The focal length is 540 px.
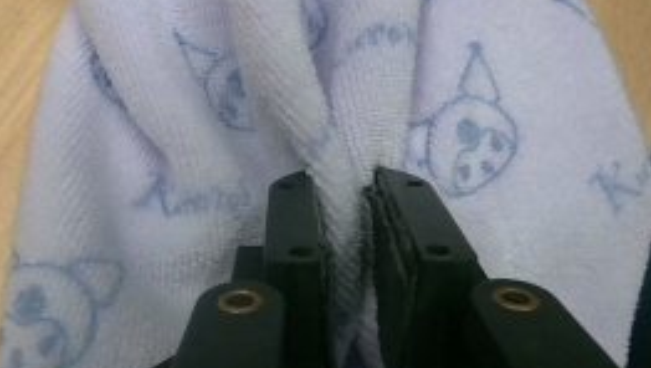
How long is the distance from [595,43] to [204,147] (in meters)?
0.101

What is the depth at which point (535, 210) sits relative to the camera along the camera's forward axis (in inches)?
4.53

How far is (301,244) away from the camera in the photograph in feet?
0.269

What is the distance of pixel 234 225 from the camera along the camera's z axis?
10.4cm

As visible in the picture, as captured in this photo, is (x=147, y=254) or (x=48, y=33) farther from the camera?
(x=48, y=33)

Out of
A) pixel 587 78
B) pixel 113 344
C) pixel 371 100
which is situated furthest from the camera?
pixel 587 78

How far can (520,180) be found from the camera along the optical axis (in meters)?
0.118

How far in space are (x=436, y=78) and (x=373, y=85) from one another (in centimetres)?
2.0

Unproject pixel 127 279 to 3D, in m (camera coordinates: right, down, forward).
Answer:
(-0.037, 0.018, 0.098)

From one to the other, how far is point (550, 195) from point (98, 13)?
10.6cm

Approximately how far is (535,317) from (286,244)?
0.036 m

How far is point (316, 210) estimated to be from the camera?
0.310 ft

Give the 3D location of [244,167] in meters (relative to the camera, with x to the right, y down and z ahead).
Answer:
(-0.017, -0.003, 0.113)

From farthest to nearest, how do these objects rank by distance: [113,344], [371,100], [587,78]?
[587,78] > [371,100] > [113,344]

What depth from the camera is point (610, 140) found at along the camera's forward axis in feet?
0.417

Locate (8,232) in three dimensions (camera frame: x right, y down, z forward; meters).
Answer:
(-0.065, 0.010, 0.107)

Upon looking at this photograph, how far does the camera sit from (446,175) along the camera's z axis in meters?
0.116

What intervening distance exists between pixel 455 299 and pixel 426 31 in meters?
0.076

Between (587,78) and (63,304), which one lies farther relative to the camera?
(587,78)

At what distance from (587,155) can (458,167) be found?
0.032 m

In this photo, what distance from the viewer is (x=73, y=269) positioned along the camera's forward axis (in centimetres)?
9.7

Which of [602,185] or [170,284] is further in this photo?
[602,185]

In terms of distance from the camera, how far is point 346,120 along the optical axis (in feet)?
0.370
